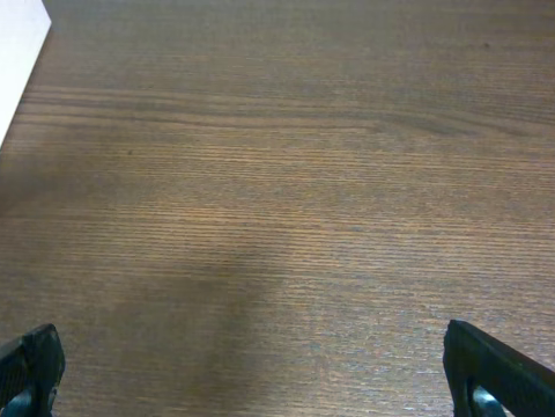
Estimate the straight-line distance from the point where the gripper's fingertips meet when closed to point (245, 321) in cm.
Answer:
9.4

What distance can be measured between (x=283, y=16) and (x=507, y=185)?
21.1 cm

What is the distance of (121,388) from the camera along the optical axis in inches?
6.51

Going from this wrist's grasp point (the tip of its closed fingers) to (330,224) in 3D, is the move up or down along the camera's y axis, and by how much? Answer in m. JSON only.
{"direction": "up", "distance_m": 0.026}

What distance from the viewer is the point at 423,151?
251 mm

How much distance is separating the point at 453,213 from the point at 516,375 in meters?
0.17

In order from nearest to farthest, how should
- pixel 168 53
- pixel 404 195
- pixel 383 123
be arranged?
pixel 404 195 < pixel 383 123 < pixel 168 53

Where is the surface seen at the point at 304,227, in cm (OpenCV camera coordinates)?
(1.5, 1.1, 21.5)

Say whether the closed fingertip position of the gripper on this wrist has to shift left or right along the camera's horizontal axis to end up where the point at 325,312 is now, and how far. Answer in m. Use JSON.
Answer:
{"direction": "right", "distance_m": 0.033}

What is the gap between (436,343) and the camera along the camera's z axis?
18.9 centimetres

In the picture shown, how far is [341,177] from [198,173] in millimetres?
88

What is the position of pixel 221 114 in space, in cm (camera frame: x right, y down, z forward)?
(-3.9, -6.4, 25.4)

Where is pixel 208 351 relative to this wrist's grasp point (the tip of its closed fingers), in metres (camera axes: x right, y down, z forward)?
(-0.024, 0.034, 0.083)

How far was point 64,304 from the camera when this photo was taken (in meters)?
0.18

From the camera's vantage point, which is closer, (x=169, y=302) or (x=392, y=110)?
(x=169, y=302)

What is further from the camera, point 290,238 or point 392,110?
point 392,110

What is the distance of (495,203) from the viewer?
0.23 meters

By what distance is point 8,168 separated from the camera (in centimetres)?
21.8

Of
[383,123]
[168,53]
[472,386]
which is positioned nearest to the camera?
[472,386]

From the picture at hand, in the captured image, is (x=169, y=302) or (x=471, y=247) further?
(x=471, y=247)

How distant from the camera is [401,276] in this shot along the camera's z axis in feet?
0.68

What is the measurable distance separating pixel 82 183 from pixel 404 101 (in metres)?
0.22

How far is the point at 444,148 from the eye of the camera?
25.3cm

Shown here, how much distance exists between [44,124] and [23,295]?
11.9 cm

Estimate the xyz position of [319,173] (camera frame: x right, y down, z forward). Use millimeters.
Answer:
(25, -22, 235)

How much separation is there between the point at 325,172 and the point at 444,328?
0.11 metres

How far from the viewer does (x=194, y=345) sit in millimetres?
178
